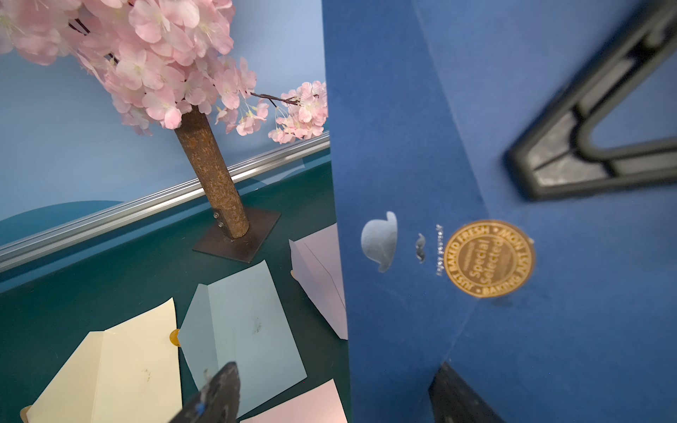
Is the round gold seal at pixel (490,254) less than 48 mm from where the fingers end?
no

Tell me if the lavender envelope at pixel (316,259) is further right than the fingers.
no

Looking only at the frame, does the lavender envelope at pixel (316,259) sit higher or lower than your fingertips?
higher

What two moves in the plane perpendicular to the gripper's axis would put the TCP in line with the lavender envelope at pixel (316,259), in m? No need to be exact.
0.03 m to the left; 0.16 m down

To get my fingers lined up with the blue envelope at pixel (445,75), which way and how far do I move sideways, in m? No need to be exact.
0.03 m to the right

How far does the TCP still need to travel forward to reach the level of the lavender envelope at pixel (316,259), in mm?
approximately 311 mm

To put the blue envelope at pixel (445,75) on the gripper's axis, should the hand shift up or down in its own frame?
up

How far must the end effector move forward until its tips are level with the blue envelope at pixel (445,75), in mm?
approximately 17 mm

